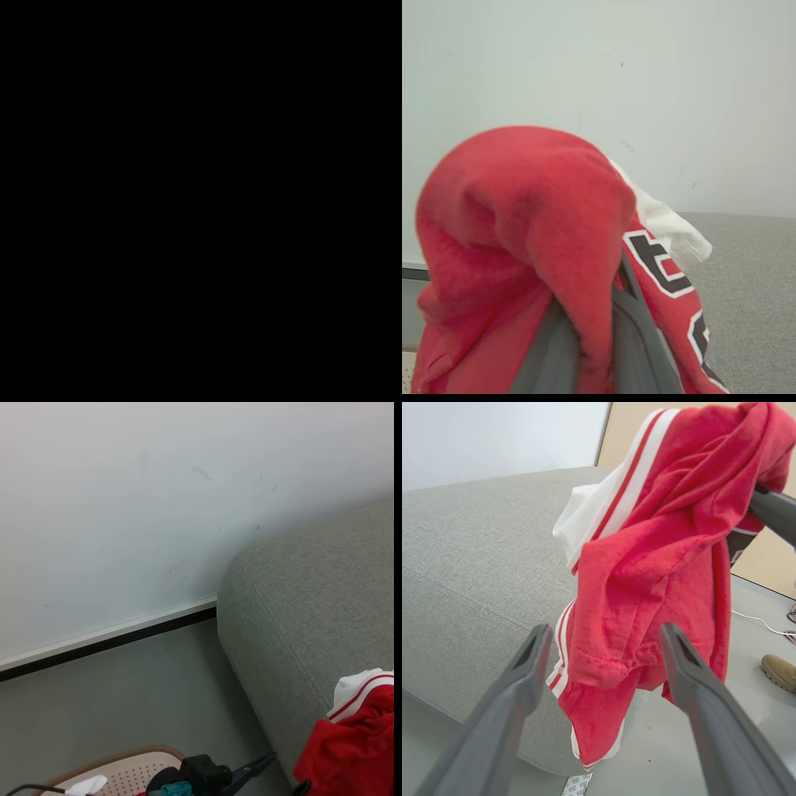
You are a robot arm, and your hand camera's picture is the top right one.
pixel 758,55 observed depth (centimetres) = 56.9
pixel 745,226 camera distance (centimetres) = 48.8
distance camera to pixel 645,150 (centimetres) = 66.4
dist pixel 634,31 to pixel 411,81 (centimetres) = 47.1
